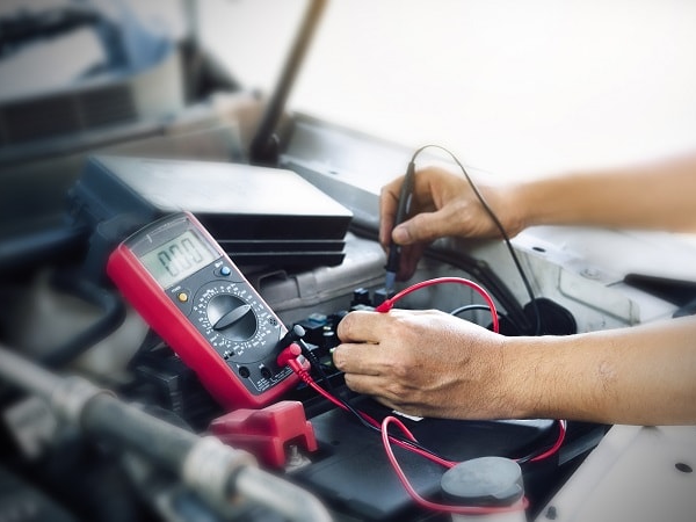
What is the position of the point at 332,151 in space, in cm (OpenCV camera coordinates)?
(-3, -23, 158)

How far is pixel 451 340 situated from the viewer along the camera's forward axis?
83 centimetres

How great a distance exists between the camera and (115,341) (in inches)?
36.6

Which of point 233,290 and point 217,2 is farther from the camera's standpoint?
point 217,2

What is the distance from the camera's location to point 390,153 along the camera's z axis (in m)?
1.53

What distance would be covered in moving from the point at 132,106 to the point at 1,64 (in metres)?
0.25

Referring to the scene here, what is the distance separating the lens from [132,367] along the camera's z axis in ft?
2.94

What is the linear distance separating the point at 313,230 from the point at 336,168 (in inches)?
17.1

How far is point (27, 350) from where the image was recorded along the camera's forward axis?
685 mm

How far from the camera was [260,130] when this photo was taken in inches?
58.7

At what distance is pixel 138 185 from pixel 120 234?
0.38 feet

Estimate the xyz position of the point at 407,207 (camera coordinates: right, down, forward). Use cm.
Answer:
(9, -8, 117)

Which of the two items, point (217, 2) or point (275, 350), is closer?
point (275, 350)

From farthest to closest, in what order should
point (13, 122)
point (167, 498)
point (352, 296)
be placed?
point (13, 122)
point (352, 296)
point (167, 498)

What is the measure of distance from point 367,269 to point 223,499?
739 mm

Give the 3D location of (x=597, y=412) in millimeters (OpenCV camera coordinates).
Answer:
(254, 154, 774)

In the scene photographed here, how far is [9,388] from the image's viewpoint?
535 millimetres

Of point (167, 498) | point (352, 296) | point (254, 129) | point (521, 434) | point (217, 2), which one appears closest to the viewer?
point (167, 498)

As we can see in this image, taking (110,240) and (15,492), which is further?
(110,240)

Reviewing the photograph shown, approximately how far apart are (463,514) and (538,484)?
0.59 feet

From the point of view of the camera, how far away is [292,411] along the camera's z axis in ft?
2.50

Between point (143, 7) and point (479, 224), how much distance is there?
1147mm

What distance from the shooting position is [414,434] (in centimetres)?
82
